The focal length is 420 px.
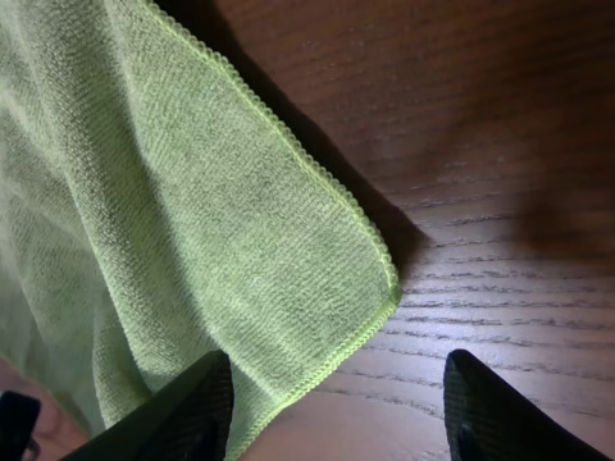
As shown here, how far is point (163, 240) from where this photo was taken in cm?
17.1

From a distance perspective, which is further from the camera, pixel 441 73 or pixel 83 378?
pixel 83 378

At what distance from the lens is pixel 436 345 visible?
0.128 meters

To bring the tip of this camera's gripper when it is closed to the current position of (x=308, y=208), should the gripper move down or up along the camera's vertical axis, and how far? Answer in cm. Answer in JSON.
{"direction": "up", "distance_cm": 4.1}

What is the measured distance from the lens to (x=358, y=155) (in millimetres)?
122

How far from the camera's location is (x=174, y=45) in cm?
13.2

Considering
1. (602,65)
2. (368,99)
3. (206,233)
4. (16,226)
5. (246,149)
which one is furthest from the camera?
(16,226)

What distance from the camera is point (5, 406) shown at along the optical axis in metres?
0.239

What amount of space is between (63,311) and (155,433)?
0.179 m

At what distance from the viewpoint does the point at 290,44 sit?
12.2cm

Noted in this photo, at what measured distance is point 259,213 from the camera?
0.462ft

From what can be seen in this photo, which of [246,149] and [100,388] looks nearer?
[246,149]

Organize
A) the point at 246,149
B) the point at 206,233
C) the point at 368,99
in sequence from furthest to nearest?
the point at 206,233, the point at 246,149, the point at 368,99

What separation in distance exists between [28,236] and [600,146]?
0.244m

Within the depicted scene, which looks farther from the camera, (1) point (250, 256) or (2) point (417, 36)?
(1) point (250, 256)

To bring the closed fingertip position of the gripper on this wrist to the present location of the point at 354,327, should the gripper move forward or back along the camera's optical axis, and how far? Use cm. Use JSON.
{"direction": "forward", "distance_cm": 3.9}

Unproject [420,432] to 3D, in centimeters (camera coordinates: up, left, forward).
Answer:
(-7.0, -4.0, 14.2)

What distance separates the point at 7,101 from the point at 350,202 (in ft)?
0.581

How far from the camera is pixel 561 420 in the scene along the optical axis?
0.376 feet

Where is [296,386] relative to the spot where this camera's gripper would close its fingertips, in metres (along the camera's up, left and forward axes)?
(-0.024, 0.010, 0.061)

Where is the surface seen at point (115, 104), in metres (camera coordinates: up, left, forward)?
(0.047, 0.071, 0.159)

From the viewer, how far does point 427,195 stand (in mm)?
115

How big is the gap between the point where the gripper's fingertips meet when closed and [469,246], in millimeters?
53

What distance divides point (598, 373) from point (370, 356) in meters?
0.067

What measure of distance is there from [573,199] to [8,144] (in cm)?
24.0

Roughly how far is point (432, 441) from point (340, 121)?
11.2 centimetres

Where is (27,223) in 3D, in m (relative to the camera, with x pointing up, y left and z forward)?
(0.004, 0.139, 0.215)
